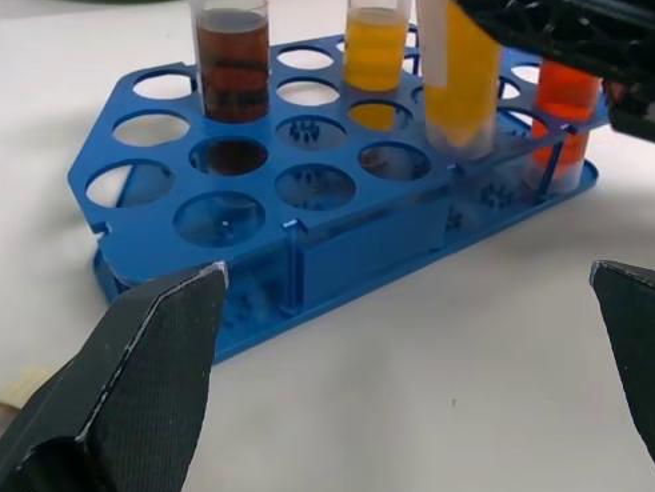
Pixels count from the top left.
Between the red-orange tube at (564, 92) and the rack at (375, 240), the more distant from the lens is the red-orange tube.
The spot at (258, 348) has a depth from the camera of 18.5 cm.
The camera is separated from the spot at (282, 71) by 24.8 cm.
